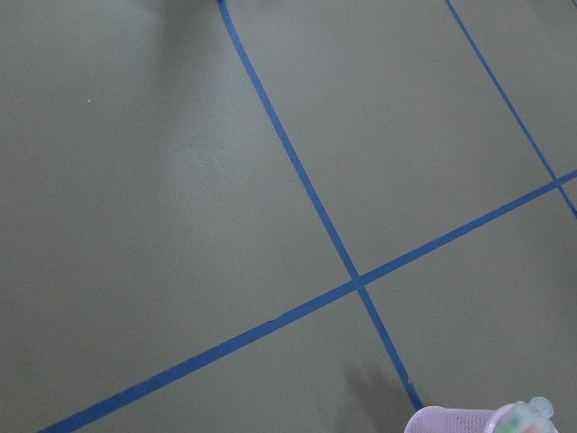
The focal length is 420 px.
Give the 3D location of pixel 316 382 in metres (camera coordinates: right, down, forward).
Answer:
(0.025, 0.143, 0.364)

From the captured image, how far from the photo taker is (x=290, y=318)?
14.79 inches

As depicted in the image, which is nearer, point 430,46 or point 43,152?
point 43,152

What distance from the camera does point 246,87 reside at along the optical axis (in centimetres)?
44.8

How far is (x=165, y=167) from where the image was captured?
1.246 feet

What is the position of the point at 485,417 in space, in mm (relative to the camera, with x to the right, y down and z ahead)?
(150, 152, 318)

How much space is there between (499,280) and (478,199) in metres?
0.104

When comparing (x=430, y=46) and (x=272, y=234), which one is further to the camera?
(x=430, y=46)

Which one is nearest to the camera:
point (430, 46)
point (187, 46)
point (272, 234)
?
point (272, 234)

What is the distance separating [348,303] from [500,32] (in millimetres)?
573

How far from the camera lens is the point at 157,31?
1.404ft

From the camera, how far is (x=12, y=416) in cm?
27.5

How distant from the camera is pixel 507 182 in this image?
56.4cm

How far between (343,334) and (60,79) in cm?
34.3

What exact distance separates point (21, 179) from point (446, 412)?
40.2cm

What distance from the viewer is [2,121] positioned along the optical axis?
0.338 meters

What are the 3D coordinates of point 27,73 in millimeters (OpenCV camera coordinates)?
(-226, -125, 360)

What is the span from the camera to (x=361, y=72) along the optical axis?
20.73 inches

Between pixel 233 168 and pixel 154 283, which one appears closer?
pixel 154 283

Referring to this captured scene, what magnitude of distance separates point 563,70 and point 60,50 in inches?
30.92

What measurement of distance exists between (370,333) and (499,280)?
196mm

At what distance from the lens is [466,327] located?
17.73 inches

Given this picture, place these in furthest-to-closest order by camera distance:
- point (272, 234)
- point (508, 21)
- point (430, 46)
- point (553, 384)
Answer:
point (508, 21)
point (430, 46)
point (553, 384)
point (272, 234)
